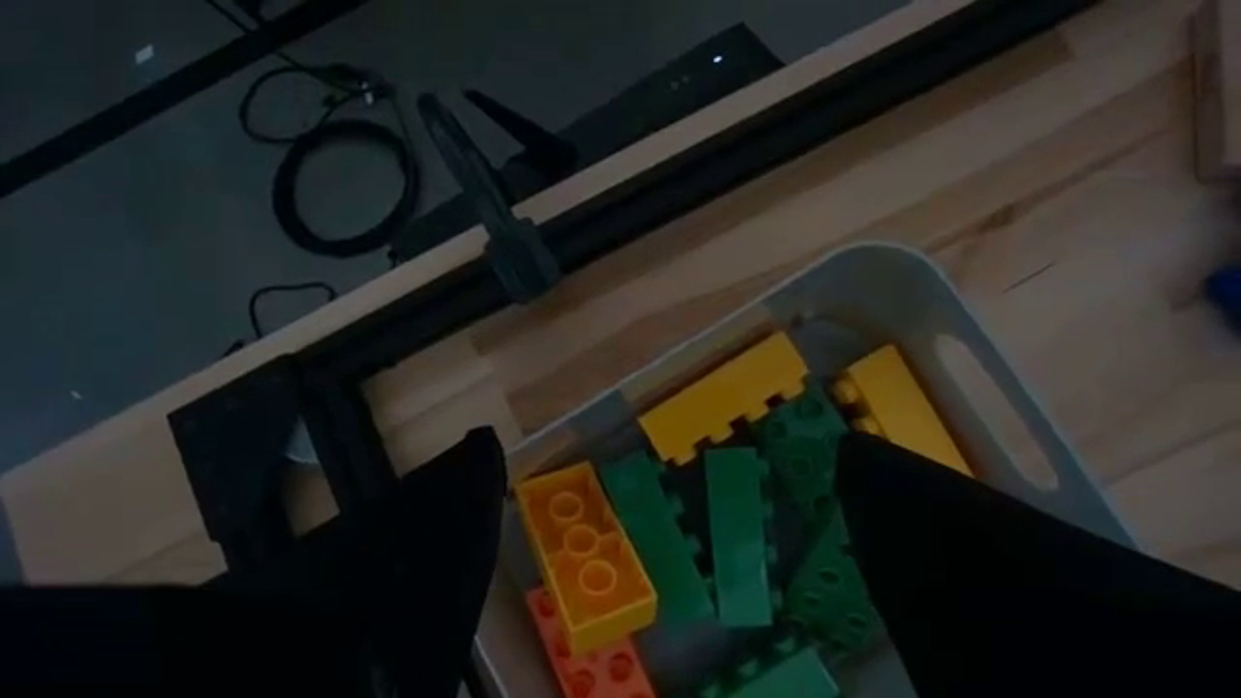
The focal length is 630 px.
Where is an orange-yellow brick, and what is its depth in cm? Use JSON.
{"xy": [582, 553], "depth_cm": 22.2}
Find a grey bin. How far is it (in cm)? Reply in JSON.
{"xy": [1009, 398], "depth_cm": 18.5}
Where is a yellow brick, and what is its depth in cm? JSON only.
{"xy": [722, 394], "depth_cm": 23.3}
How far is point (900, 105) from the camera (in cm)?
27.7
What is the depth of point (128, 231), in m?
1.299
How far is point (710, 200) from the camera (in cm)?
27.8
